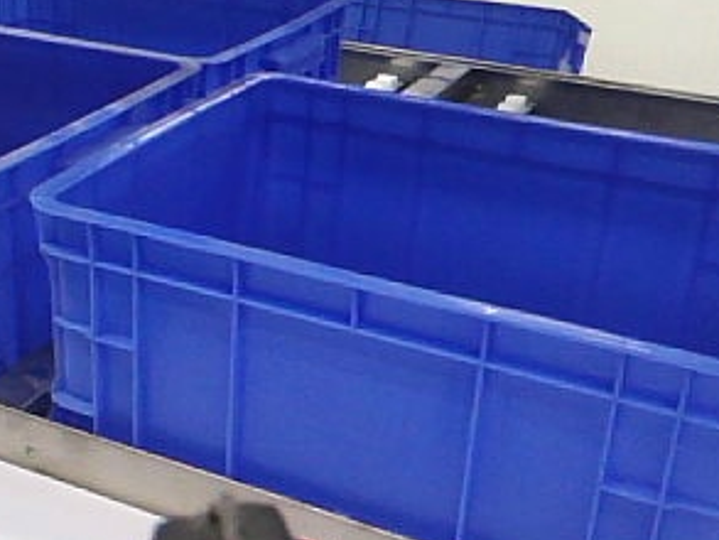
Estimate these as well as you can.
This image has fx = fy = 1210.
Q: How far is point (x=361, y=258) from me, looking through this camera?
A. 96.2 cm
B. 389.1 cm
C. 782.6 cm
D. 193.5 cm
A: A
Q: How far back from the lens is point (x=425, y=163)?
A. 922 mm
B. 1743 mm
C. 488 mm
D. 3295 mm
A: A
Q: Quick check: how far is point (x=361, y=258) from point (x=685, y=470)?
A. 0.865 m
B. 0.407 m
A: B
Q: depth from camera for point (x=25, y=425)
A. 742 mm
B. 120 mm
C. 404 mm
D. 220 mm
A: A
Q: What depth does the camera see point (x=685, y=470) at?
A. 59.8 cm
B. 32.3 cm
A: A
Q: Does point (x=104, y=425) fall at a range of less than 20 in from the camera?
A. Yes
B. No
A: B
